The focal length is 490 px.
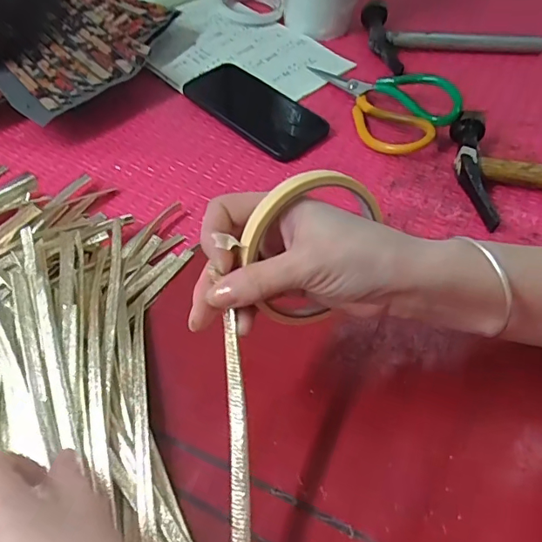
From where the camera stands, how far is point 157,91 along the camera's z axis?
0.57m

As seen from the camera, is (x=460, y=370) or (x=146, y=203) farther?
(x=146, y=203)

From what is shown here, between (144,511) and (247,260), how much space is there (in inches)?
5.64

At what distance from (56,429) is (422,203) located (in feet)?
1.16

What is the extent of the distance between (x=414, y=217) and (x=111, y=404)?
301mm

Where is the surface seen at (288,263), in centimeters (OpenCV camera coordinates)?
(0.8, -0.4, 23.3)

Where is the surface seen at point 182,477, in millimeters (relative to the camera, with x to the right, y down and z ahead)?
(-51, 119, 283)

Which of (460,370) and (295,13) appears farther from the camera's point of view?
(295,13)

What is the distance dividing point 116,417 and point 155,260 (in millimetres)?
149

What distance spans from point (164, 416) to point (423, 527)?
0.16 m

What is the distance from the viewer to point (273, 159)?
1.606 feet

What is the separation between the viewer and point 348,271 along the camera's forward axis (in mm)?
230

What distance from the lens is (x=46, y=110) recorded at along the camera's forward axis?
18.79 inches

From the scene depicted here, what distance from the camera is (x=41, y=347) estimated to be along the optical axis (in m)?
0.31

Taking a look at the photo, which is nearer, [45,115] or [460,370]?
[460,370]

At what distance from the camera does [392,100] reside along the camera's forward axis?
52.3cm

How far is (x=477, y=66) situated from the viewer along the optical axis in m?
0.61

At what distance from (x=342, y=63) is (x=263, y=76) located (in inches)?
4.33

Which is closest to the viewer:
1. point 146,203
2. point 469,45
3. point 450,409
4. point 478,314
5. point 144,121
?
point 478,314

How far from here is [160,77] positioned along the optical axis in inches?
22.77

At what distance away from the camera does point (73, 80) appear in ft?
1.65

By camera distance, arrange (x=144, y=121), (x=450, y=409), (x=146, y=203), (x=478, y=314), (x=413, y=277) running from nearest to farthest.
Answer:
(x=413, y=277) < (x=478, y=314) < (x=450, y=409) < (x=146, y=203) < (x=144, y=121)

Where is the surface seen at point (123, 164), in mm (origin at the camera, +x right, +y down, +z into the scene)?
(-146, -105, 483)
